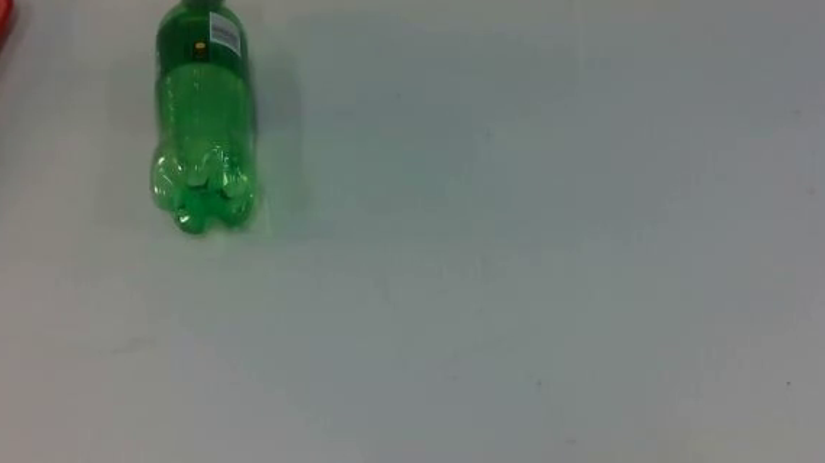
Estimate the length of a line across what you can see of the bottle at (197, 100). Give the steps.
Physical size ≈ 6.0 cm
Edge pixels: (157, 100), (252, 100)
Size in pixels = 252 − 157 = 95 px
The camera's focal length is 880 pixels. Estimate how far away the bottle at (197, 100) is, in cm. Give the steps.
Depth = focal length × physical size ÷ size in pixels = 880 × 6.0 ÷ 95 = 55.6 cm
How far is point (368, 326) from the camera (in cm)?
49.7
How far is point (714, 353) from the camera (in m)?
0.48
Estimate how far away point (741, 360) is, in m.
0.47
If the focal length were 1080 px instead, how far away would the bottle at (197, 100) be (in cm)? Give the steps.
Depth = focal length × physical size ÷ size in pixels = 1080 × 6.0 ÷ 95 = 68.2 cm
